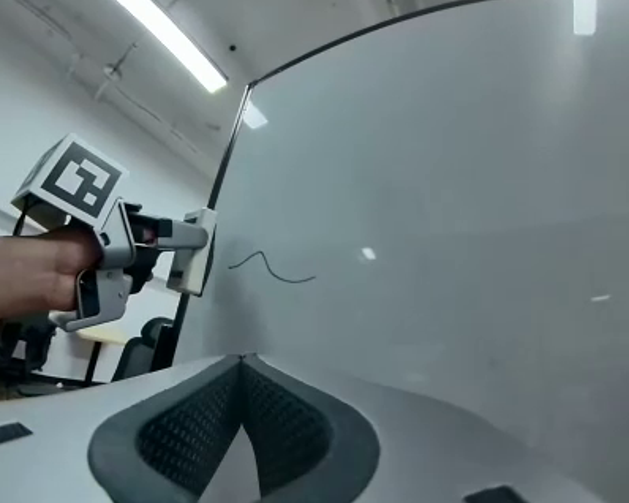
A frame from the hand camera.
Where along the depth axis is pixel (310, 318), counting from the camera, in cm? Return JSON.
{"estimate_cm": 24.1}

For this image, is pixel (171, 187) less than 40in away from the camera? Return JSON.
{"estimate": false}

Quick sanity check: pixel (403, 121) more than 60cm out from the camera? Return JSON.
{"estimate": false}

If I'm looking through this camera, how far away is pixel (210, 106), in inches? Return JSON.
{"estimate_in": 87.1}

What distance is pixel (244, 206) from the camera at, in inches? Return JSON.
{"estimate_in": 13.5}

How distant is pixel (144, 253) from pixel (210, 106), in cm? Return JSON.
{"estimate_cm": 275.8}

